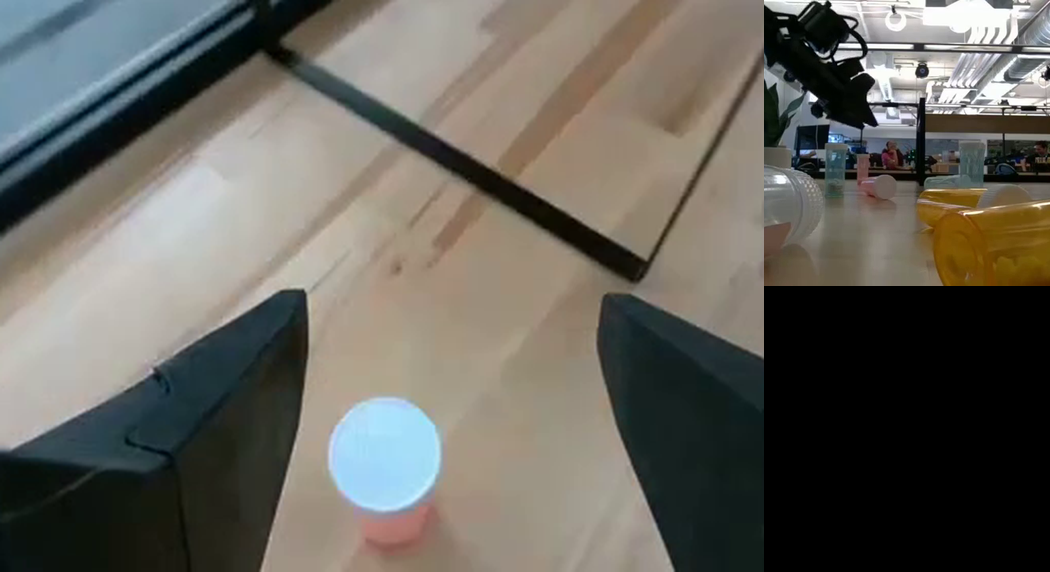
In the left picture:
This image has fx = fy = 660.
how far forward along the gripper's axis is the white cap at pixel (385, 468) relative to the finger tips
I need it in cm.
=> 2.3
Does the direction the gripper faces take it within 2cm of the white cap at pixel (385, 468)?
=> No
